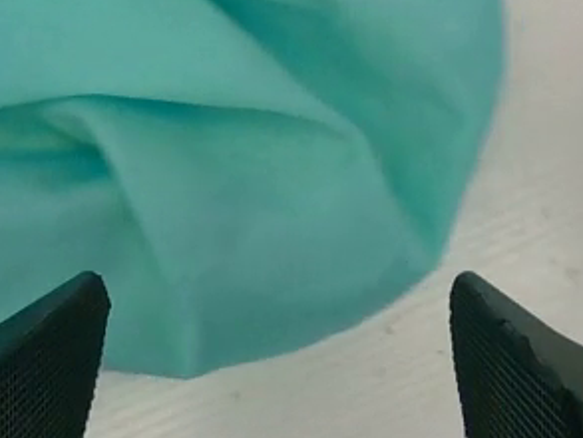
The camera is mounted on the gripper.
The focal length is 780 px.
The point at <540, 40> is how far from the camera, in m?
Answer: 0.280m
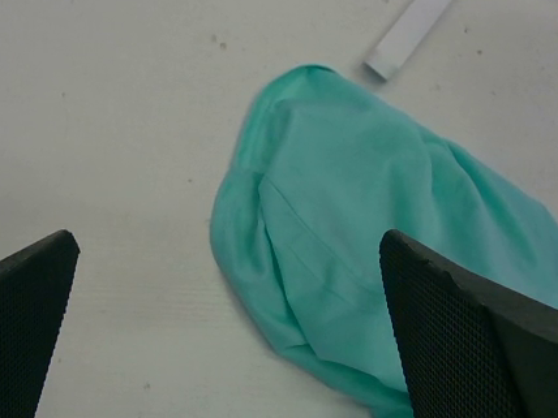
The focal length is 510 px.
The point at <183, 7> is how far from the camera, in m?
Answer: 0.451m
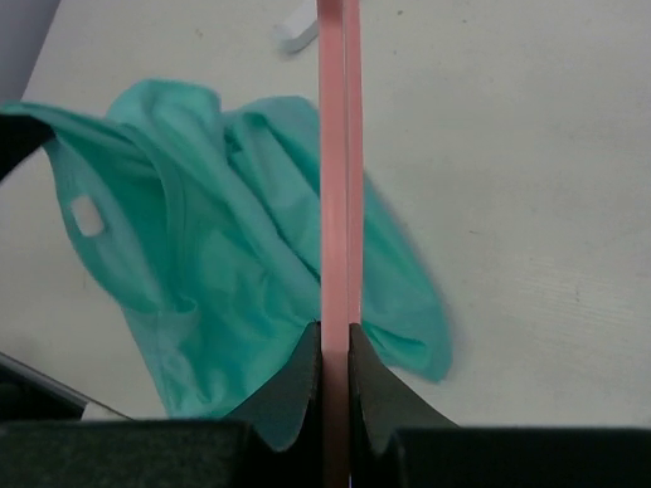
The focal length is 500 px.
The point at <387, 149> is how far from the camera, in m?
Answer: 0.491m
